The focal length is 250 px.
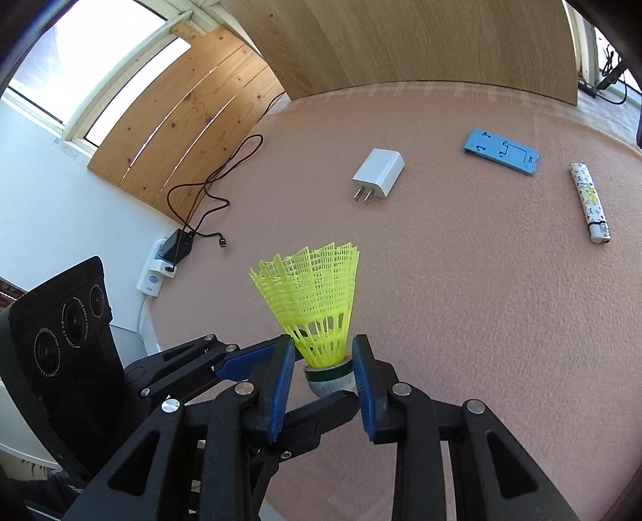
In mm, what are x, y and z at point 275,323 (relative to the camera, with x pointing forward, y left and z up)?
(249, 48, -46)

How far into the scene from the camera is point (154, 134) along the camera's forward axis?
0.35 meters

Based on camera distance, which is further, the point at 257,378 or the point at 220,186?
the point at 220,186

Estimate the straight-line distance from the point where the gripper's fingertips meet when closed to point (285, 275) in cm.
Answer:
4.4

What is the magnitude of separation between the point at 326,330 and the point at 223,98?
22.37 inches

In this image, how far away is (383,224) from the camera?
22.1cm

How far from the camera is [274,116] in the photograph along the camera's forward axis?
460mm

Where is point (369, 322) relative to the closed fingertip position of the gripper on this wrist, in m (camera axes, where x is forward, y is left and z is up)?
(0.067, -0.038, 0.001)

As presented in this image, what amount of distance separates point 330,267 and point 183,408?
88 mm

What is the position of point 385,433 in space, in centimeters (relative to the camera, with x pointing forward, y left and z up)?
(6.5, -2.0, -4.8)

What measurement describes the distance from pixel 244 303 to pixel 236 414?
22.9 cm

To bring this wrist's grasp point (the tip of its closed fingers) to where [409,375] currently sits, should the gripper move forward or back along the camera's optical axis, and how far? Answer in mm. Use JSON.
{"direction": "forward", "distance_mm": 35}

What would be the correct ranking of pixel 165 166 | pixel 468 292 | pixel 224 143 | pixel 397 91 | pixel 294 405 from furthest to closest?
pixel 224 143, pixel 165 166, pixel 397 91, pixel 294 405, pixel 468 292

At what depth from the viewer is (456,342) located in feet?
0.51

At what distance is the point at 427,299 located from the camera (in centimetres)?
17.7

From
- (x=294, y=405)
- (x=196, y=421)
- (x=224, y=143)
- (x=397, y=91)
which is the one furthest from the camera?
(x=224, y=143)

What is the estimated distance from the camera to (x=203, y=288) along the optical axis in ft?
1.15

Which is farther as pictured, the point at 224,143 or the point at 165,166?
the point at 224,143

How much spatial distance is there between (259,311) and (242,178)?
0.27 meters

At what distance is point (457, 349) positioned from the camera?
0.15 metres

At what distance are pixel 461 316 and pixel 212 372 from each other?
17.2 centimetres

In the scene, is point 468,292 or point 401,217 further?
point 401,217

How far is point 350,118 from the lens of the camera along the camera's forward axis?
310 mm

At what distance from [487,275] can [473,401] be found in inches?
4.81

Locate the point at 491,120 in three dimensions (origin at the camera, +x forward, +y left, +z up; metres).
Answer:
(0.187, -0.192, 0.179)

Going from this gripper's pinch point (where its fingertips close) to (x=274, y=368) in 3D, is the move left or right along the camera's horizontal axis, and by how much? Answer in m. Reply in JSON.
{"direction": "left", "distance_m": 0.020}

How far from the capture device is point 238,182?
409mm
